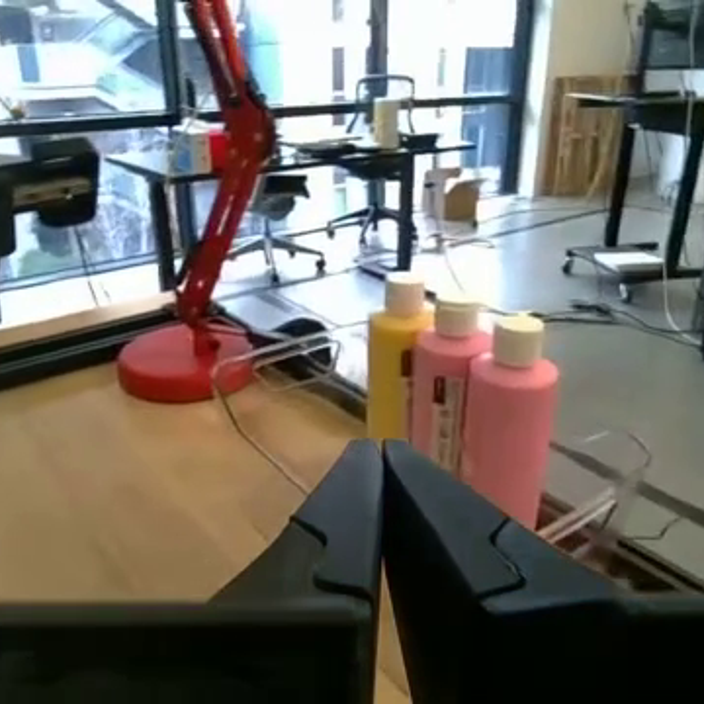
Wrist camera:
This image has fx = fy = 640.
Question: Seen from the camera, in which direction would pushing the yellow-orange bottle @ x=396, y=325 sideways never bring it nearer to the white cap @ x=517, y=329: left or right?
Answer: Left

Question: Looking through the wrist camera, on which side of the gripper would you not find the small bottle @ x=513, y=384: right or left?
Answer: Left

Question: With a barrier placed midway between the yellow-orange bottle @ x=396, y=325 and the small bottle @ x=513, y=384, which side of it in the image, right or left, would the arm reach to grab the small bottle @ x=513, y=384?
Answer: Right

